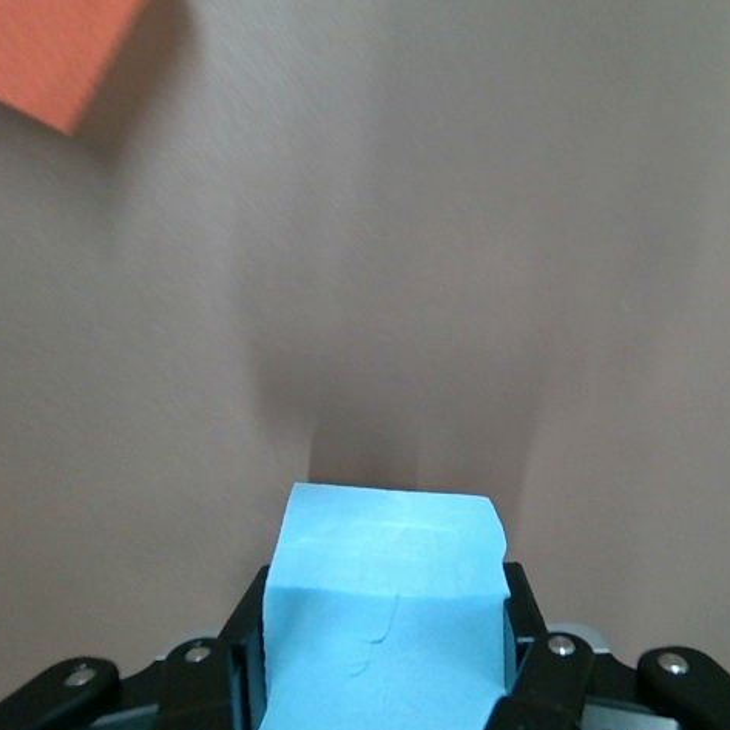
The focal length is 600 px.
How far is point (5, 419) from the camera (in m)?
0.18
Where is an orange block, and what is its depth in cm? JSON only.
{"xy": [37, 54], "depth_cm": 14.5}
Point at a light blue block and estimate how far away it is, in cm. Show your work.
Location: (388, 590)
Endpoints: (263, 611), (502, 621)
Span in pixels = sqrt((502 - 263)^2 + (621 - 611)^2) = 239 px
Physical span: about 5.1 cm
Depth = focal length * physical span / span in pixels = 600 * 5.1 / 239 = 12.8 cm
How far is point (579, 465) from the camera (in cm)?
20.8
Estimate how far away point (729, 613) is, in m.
0.23
